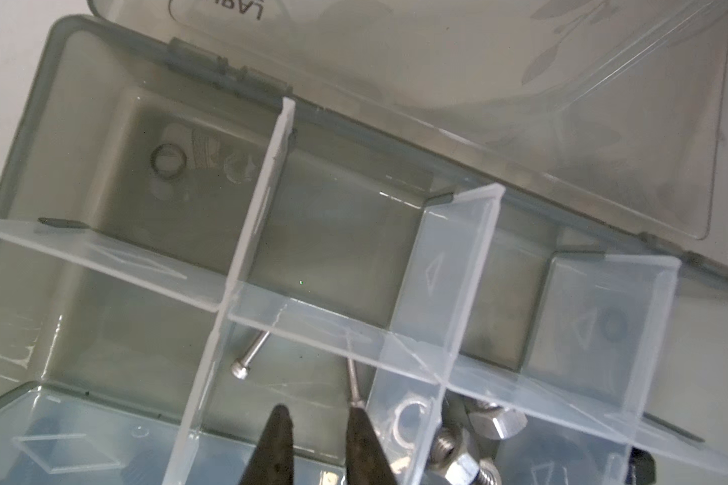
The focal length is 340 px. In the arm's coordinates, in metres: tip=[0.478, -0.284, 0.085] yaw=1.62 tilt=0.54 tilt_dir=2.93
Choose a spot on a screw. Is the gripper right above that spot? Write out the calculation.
Screw: at (243, 364)
Spot straight below the gripper: (297, 363)
Error right in the picture ~ -0.024 m
Error up in the picture ~ 0.000 m
Picture right, in the arm's axes = (cos(yaw), sin(yaw)) = (cos(1.62), sin(1.62)) = (-0.049, 0.999)
Picture up, in the arm's axes = (-sin(yaw), cos(yaw)) = (-0.999, -0.049)
Move = error right * picture right + error up * picture up = -0.024 * (-0.049, 0.999) + 0.000 * (-0.999, -0.049) = (0.001, -0.024) m
New position = tip + move = (0.478, -0.284) + (0.001, -0.024) = (0.479, -0.308) m
Distance to move = sqrt(0.001**2 + (-0.024)**2) = 0.024 m
Lined up (within 0.02 m)? 0.024 >= 0.02, so no
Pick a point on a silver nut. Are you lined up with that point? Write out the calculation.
Silver nut: at (497, 422)
Spot straight below the gripper: (297, 363)
Error right in the picture ~ 0.083 m
Error up in the picture ~ -0.021 m
Picture right, in the arm's axes = (cos(yaw), sin(yaw)) = (cos(1.62), sin(1.62)) = (-0.049, 0.999)
Picture up, in the arm's axes = (-sin(yaw), cos(yaw)) = (-0.999, -0.049)
Move = error right * picture right + error up * picture up = 0.083 * (-0.049, 0.999) + (-0.021) * (-0.999, -0.049) = (0.017, 0.084) m
New position = tip + move = (0.478, -0.284) + (0.017, 0.084) = (0.495, -0.200) m
Distance to move = sqrt(0.017**2 + 0.084**2) = 0.086 m
Lined up (within 0.02 m)? 0.086 >= 0.02, so no
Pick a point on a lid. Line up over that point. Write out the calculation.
Lid: at (550, 58)
Spot straight below the gripper: (297, 363)
Error right in the picture ~ 0.127 m
Error up in the picture ~ 0.138 m
Picture right, in the arm's axes = (cos(yaw), sin(yaw)) = (cos(1.62), sin(1.62)) = (-0.049, 0.999)
Picture up, in the arm's axes = (-sin(yaw), cos(yaw)) = (-0.999, -0.049)
Move = error right * picture right + error up * picture up = 0.127 * (-0.049, 0.999) + 0.138 * (-0.999, -0.049) = (-0.144, 0.120) m
New position = tip + move = (0.478, -0.284) + (-0.144, 0.120) = (0.334, -0.164) m
Distance to move = sqrt((-0.144)**2 + 0.120**2) = 0.187 m
Lined up before moving (within 0.02 m)? 0.187 >= 0.02, so no
